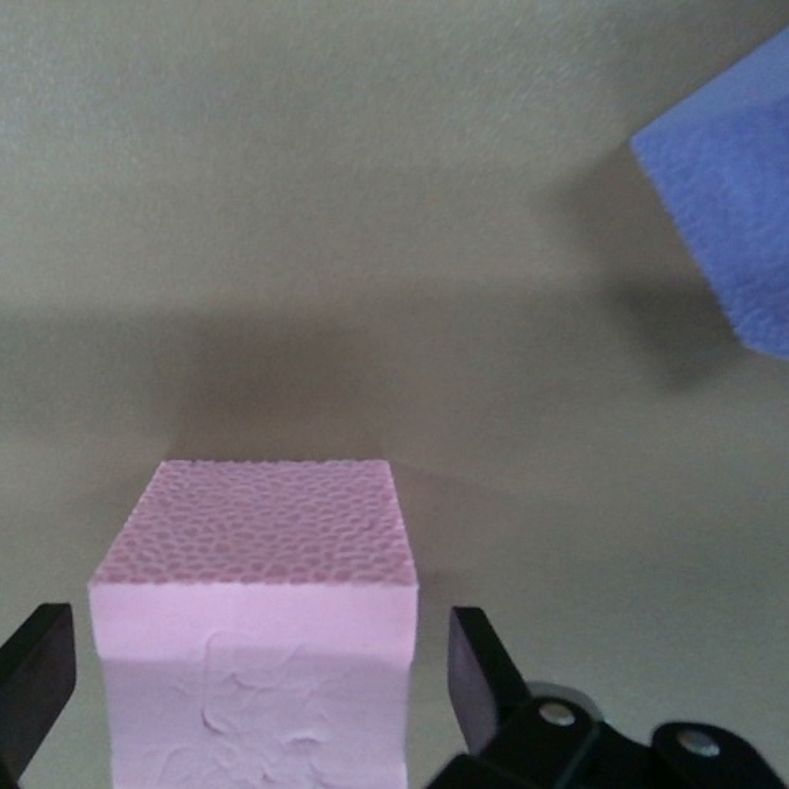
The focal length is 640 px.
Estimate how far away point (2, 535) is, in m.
0.17
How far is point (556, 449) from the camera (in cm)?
16.4
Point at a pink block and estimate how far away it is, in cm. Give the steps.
Location: (253, 587)
Opposite edges: (94, 624), (415, 624)
Span in pixels = 415 - 94 = 321 px
True span ~ 5.7 cm
Distance = focal length * true span / span in pixels = 640 * 5.7 / 321 = 11.4 cm
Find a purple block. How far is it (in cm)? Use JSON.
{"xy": [732, 156], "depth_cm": 11.4}
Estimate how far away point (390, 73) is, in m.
0.14
